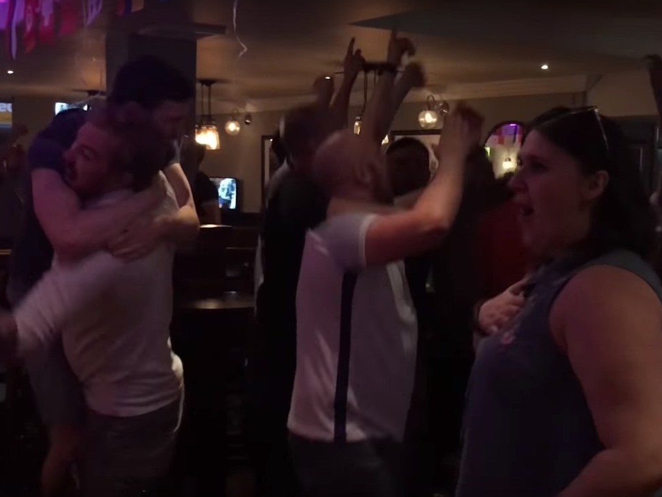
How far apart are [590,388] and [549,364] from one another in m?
0.08

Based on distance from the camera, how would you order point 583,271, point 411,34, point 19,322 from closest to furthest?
point 583,271
point 19,322
point 411,34

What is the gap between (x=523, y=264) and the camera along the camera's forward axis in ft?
7.51

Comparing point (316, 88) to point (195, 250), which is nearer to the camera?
point (316, 88)

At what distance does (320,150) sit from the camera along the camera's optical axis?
1.68 metres

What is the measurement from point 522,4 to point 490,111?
4.26 m

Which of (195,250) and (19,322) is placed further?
(195,250)

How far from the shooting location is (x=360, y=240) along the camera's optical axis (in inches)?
58.6

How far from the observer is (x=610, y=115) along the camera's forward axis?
818cm

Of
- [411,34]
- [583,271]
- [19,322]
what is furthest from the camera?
[411,34]

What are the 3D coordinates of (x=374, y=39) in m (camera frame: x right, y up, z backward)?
(0.30, 1.45, -6.12)

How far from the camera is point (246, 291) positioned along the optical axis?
3779 mm

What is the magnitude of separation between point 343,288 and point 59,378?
57 centimetres

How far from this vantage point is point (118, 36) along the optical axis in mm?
5640

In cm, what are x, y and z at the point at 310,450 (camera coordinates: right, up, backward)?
(-4, -36, -159)

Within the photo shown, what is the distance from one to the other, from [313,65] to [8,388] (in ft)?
17.3

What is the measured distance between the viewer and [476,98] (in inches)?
366

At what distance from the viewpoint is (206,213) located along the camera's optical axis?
5.16 meters

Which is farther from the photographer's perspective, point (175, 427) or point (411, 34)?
point (411, 34)

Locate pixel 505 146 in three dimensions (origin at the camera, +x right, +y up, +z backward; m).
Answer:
(1.82, 1.06, -9.24)

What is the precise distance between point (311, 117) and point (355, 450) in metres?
0.78

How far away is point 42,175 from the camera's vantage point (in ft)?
5.09

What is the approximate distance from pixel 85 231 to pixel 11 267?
50cm
